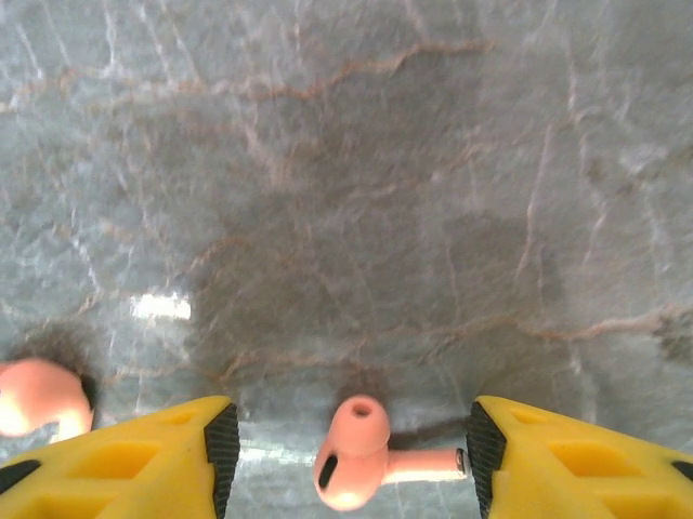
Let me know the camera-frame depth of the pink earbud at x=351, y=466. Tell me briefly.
About 8.6 centimetres from the camera.
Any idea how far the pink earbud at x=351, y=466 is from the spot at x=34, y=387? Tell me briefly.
The distance is about 6.8 centimetres.
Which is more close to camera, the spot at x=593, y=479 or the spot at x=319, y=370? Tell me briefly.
The spot at x=593, y=479 is in front.
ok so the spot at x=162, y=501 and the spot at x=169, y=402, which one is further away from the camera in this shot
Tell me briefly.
The spot at x=169, y=402 is more distant.
